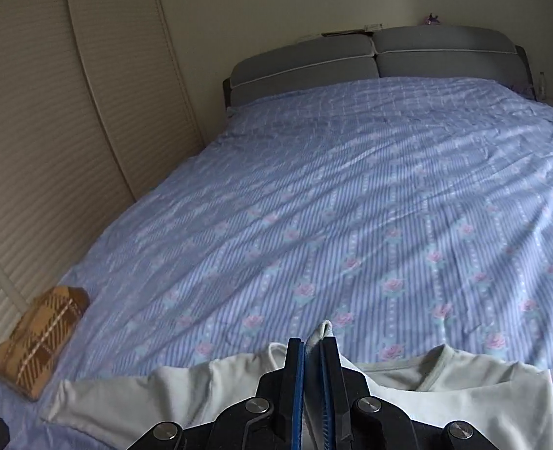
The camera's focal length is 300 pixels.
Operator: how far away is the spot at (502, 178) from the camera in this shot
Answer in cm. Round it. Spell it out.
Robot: forty-three centimetres
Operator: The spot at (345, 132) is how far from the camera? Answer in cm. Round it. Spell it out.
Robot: eighty-eight centimetres
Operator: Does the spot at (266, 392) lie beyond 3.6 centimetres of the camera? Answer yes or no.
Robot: yes
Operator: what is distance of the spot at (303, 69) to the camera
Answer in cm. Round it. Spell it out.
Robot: one hundred fifty-seven centimetres
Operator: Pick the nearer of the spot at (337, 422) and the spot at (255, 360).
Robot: the spot at (337, 422)
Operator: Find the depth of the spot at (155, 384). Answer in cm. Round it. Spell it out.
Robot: twenty-eight centimetres
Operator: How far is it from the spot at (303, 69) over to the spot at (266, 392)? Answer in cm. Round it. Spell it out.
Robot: one hundred seventy-eight centimetres
